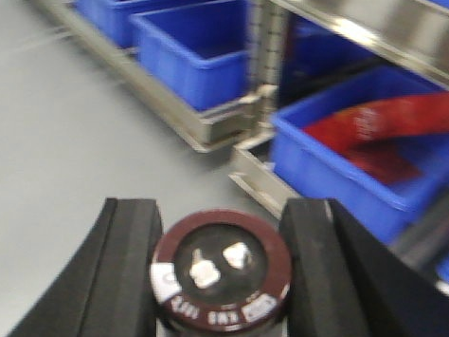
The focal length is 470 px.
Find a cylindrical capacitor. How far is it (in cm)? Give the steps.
Pixel: (222, 271)
Endpoints: (152, 279), (290, 279)
Apparent size = 290 - 152 = 138 px
Actual size: about 3.1 cm
Depth = focal length * actual size / apparent size = 470 * 3.1 / 138 = 10.6 cm
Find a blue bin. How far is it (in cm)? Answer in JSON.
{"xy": [205, 75], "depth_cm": 123.4}
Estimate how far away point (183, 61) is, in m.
1.268
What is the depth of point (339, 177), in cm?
98.9
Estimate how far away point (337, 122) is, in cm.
119.6
